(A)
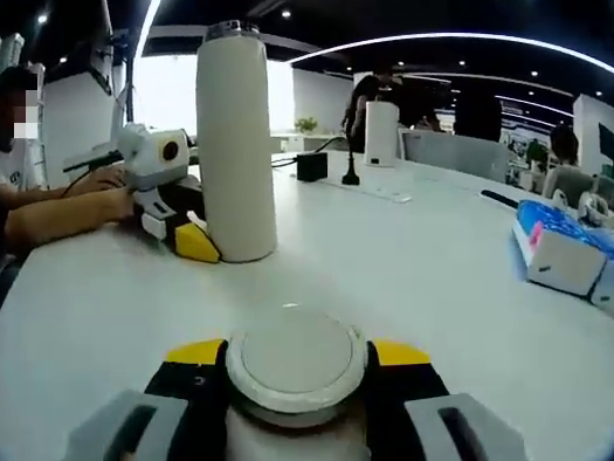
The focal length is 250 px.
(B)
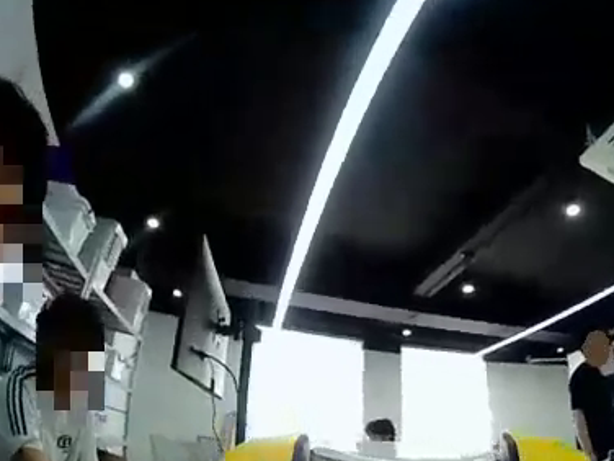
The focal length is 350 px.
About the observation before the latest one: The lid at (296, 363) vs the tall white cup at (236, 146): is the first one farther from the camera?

no

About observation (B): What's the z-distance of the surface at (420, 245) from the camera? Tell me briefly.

I'd say 317.2 cm.

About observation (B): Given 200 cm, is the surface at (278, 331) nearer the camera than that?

no

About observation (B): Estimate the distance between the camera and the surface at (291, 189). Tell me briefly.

Roughly 281.1 cm.

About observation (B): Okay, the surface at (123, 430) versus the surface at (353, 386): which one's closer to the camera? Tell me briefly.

The surface at (123, 430) is nearer.

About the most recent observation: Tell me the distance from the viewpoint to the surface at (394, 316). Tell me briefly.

420.4 cm or so.

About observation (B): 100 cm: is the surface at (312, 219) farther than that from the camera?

yes

